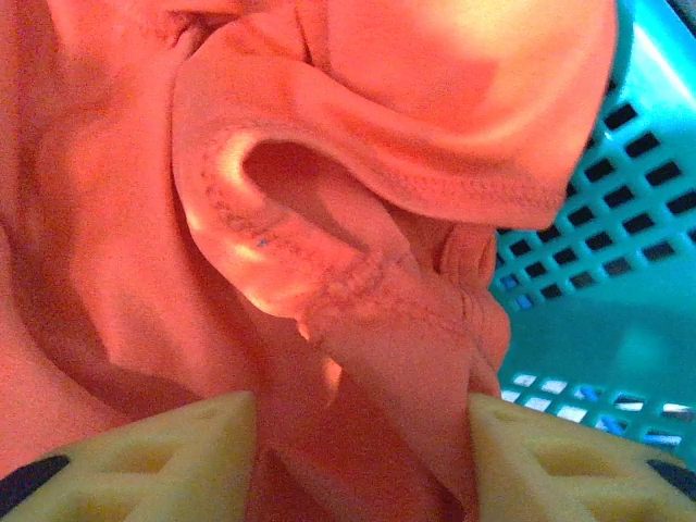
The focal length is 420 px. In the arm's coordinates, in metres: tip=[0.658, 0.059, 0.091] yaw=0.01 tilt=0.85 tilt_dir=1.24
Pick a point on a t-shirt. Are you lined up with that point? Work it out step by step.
T-shirt: at (359, 218)
Going straight down, the gripper lands at: (349, 415)
Gap right in the picture ≈ -0.002 m
Gap up in the picture ≈ 0.044 m
Picture right, in the arm's axes = (cos(yaw), sin(yaw)) = (cos(0.01), sin(0.01)) = (1.000, 0.010)
Picture up, in the arm's axes = (-sin(yaw), cos(yaw)) = (-0.010, 1.000)
Move = gap right × picture right + gap up × picture up = -0.002 × (1.000, 0.010) + 0.044 × (-0.010, 1.000) = (-0.002, 0.044) m
New position = tip + move = (0.658, 0.059) + (-0.002, 0.044) = (0.656, 0.103) m
Distance to move = √((-0.002)² + 0.044²) = 0.044 m
Lined up (within 0.02 m)? 0.044 ≥ 0.02, so no
